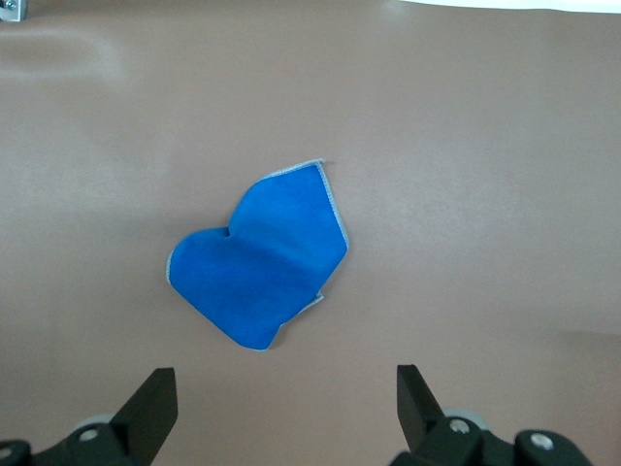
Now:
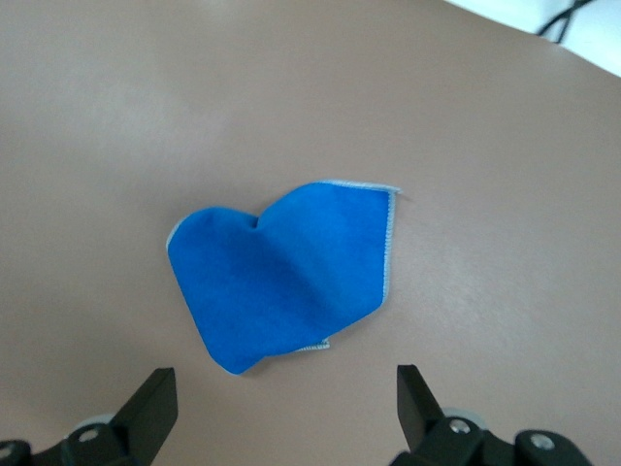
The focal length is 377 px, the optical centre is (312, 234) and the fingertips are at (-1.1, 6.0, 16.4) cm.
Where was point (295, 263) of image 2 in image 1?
[269, 248]
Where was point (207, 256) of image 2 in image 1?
[202, 273]
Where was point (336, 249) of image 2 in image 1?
[296, 224]
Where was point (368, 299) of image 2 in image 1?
[335, 250]
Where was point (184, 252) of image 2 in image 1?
[184, 279]
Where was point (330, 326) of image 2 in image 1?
[316, 282]
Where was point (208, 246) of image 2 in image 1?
[199, 265]
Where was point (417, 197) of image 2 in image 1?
[339, 158]
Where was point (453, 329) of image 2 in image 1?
[406, 243]
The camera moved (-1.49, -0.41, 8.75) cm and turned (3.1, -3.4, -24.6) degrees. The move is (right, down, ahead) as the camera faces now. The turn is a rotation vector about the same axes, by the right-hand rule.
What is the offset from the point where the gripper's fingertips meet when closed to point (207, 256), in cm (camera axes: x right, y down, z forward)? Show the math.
In image 1: (202, 273)
Lens distortion: small
Corrected for the turn = (202, 273) rotated by (-3.1, 3.4, 24.6) degrees = (214, 248)
Disparity in y = 248 - 256 = -8 px, too small to triangulate
Depth by eye ≈ 37.6 cm
Right of the camera = (x - centre x) · depth / focal length = (207 - 312) · 37.6 / 377 = -10.5 cm
Down from the camera = (y - centre y) · depth / focal length = (256 - 234) · 37.6 / 377 = 2.2 cm
From the fingertips = (right, down, depth) - fingertips = (-10.5, 2.2, 37.6) - (-1.1, 6.0, 16.4) = (-9.4, -3.8, 21.2) cm
Between the fingers? no
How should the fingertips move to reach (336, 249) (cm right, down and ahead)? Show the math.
In image 1: (296, 224)
Lens distortion: small
Corrected for the turn = (296, 224) rotated by (-3.1, 3.4, 24.6) degrees = (319, 243)
Disparity in x = 319 - 336 = -17 px
Pixels from centre = 319 - 312 = 7 px
Depth = (focal length · move right - pixels from centre · move ahead) / disparity = (377 · (-1.49) - 7 · 8.75) / (-17) = (-561.73 - 61.25) / (-17) = -622.98 / (-17) = 36.6 cm
Right of the camera = (x - centre x) · depth / focal length = (336 - 312) · 36.6 / 377 = 2.3 cm
Down from the camera = (y - centre y) · depth / focal length = (249 - 234) · 36.6 / 377 = 1.5 cm
From the fingertips = (right, down, depth) - fingertips = (2.3, 1.5, 36.6) - (-1.1, 6.0, 16.4) = (3.4, -4.5, 20.2) cm
Between the fingers? no
